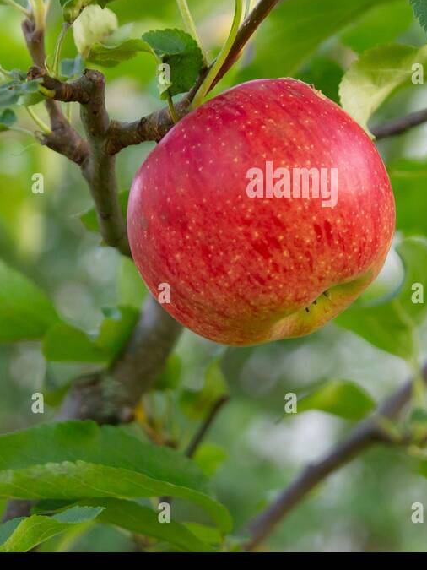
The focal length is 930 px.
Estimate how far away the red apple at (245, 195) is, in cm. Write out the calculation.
Opposite edges: (126, 212), (396, 212)
Actual span ≈ 9.4 cm
Span in pixels = 396 - 126 = 270 px
Depth = focal length × actual span / span in pixels = 930 × 9.4 / 270 = 32.4 cm
